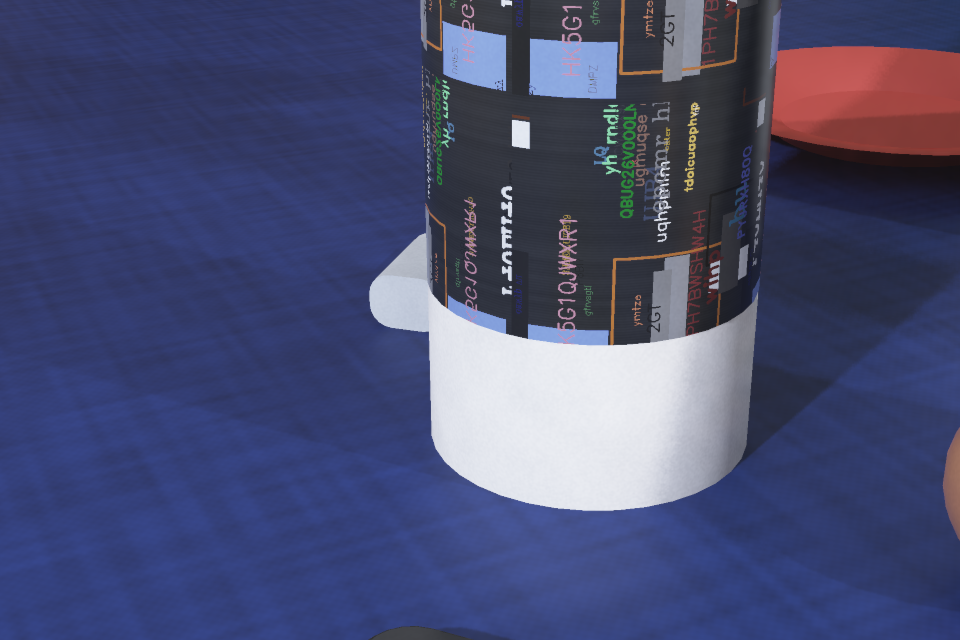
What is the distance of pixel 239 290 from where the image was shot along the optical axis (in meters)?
0.428

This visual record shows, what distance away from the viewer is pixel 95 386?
371 millimetres

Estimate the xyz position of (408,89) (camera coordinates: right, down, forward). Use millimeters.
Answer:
(-31, -101, 630)

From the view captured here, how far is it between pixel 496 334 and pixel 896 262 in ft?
0.615

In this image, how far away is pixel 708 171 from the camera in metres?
0.289

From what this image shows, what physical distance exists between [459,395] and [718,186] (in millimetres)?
74

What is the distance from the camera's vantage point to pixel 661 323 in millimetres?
298

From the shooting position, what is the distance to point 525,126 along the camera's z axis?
28.3 cm

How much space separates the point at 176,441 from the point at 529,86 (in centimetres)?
12.9

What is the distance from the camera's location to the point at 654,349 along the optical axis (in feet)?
0.985

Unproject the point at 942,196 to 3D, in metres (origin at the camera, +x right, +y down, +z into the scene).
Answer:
(0.160, -0.043, 0.498)

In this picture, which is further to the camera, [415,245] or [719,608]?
[415,245]

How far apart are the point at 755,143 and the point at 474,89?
0.060 metres

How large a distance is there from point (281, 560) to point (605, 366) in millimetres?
78

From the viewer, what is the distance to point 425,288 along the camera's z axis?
0.394 m

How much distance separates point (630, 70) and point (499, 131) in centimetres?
2.9

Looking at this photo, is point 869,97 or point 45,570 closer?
point 45,570

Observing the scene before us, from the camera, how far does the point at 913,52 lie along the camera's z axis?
2.050ft

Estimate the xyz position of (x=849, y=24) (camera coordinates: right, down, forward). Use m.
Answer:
(0.189, -0.151, 0.736)

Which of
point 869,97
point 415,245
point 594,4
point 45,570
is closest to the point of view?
point 594,4

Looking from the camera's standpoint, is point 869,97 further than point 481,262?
Yes

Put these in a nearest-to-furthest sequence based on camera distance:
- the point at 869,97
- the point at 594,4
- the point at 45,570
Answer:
the point at 594,4 → the point at 45,570 → the point at 869,97

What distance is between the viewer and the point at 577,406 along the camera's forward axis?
305 mm
